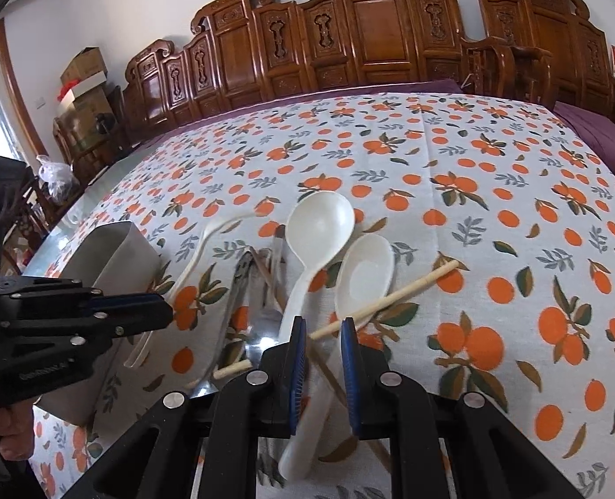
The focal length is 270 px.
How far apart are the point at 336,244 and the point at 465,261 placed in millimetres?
96

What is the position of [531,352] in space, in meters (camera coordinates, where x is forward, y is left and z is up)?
(0.110, -0.131, -0.059)

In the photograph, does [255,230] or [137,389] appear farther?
[255,230]

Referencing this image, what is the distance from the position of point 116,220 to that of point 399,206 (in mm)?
457

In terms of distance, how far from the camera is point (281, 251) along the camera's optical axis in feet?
0.733

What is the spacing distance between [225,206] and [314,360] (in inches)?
8.50

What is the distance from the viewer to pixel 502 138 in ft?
0.909

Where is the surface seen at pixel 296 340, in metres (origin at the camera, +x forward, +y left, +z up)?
(0.102, 0.005, -0.036)

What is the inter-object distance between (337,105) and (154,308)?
0.486 meters

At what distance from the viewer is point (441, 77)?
85.7 centimetres

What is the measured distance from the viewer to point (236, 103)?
1.248 m

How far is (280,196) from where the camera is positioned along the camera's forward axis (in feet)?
0.933

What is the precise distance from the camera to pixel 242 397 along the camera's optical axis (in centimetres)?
6.8

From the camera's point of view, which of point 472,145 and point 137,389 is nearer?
point 137,389

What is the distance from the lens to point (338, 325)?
163 millimetres

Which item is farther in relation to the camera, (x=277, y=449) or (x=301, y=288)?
(x=301, y=288)

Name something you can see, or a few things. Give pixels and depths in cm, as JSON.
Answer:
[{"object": "orange-print tablecloth", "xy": [501, 209], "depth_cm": 19.2}, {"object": "white spoon", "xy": [365, 271], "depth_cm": 18.1}, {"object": "chopstick", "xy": [387, 300], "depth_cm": 16.5}, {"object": "white ladle", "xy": [321, 236], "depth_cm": 20.6}]

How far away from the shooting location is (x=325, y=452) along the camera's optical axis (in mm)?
111
